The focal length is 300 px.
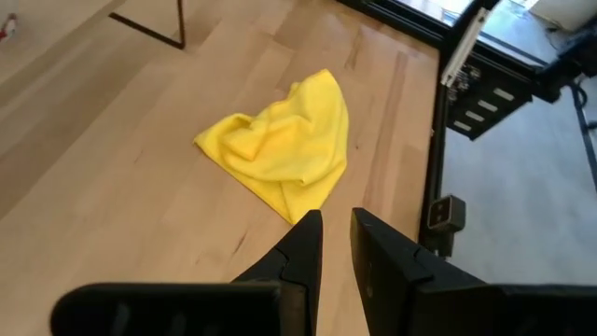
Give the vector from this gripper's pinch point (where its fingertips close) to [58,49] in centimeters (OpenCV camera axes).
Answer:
(-22.6, -12.6, 15.6)

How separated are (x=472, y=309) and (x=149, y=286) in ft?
0.127

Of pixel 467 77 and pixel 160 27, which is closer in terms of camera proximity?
pixel 160 27

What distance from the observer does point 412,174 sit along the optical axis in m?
0.500

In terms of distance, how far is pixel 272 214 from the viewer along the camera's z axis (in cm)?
40.2

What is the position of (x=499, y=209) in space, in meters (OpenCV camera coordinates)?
(1.128, 0.219, 1.705)

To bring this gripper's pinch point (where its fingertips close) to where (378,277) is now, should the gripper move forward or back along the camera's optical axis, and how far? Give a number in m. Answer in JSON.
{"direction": "back", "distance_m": 0.043}

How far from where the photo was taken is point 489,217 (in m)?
1.646

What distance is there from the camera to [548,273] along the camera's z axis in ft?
5.234

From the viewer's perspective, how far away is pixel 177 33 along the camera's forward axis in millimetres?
498

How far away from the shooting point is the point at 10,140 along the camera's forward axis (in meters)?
0.354

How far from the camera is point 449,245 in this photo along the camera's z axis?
40.3 cm

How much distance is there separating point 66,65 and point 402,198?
0.524 meters

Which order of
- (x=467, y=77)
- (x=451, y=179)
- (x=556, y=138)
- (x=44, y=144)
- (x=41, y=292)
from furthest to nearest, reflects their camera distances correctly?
(x=556, y=138) → (x=451, y=179) → (x=467, y=77) → (x=44, y=144) → (x=41, y=292)

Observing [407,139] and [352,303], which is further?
[407,139]

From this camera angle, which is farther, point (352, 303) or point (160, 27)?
point (160, 27)

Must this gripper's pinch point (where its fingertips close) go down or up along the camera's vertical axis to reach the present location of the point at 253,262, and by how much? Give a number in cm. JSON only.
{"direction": "down", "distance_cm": 9.3}

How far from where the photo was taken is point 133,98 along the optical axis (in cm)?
42.2

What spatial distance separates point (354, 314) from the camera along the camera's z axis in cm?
37.2

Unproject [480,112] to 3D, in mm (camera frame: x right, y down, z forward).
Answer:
(468, -152, 781)

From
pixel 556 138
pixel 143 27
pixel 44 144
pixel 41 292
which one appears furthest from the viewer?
pixel 556 138

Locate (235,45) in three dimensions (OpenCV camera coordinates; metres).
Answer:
(-0.114, -0.217, 0.520)

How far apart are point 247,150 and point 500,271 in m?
1.621

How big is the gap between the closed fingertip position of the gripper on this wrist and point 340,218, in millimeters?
322

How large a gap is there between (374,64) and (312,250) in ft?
1.941

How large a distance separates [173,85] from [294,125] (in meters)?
0.191

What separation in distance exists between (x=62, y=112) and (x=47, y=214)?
13.8cm
